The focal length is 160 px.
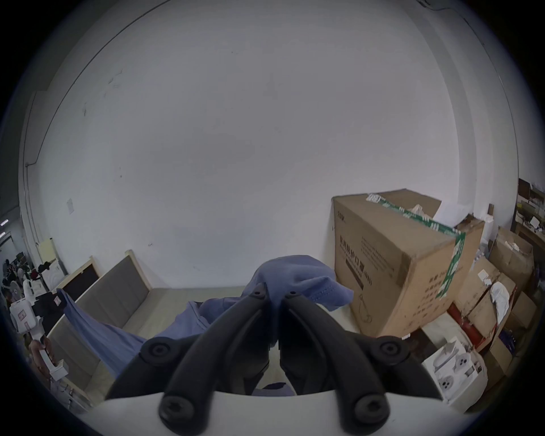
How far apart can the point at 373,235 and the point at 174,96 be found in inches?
47.76

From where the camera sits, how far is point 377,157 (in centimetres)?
76.7

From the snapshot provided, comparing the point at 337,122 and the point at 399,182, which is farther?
the point at 399,182

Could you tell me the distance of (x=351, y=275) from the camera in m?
0.689

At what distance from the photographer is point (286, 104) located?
0.692m

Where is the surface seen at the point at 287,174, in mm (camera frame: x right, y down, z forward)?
(79, -228, 816)

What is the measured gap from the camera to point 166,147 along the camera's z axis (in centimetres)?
75.4

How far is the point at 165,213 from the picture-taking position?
881 mm

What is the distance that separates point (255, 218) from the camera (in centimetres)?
89.4

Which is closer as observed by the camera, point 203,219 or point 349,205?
point 349,205

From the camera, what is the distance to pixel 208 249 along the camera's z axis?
0.955 metres

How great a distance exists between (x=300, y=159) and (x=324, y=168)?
13.8cm

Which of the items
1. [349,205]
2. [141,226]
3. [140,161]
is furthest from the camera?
[141,226]

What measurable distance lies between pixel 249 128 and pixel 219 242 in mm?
670

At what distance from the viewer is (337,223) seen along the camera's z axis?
85.4cm

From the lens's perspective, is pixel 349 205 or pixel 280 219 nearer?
pixel 349 205

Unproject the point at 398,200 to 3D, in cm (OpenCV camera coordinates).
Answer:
(64.3, -9.1, 66.0)

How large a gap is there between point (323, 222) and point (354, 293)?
42.5cm

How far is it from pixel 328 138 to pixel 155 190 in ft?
3.485

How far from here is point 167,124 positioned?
0.709 metres

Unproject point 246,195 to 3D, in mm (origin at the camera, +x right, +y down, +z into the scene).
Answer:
(-140, -124, 851)

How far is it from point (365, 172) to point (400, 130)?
0.401 meters

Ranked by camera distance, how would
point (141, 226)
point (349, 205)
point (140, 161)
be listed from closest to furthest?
point (349, 205)
point (140, 161)
point (141, 226)
